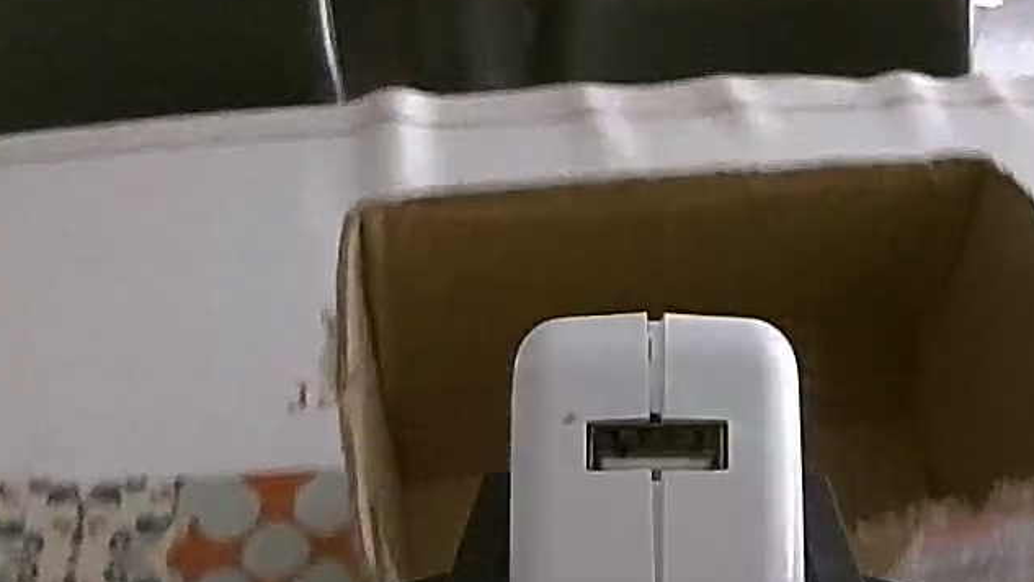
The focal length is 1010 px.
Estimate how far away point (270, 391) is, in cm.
45.1
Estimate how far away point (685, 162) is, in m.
0.617
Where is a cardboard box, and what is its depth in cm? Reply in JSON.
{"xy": [949, 329], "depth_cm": 39.1}
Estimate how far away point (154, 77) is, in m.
0.642
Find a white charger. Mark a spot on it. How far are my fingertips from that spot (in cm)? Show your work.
Where the fingertips would meet: pixel (650, 512), depth ~ 13.1 cm
White charger: pixel (659, 528), depth ~ 9.2 cm
Ahead = object depth - fingertip depth = 9.2 - 13.1 = -3.9 cm
Right of the fingertips ~ 0.1 cm
Down from the fingertips ~ -0.9 cm
Straight-line distance = sqrt(ahead**2 + right**2 + down**2) = sqrt((-3.9)**2 + 0.1**2 + (-0.9)**2) = 4.0 cm
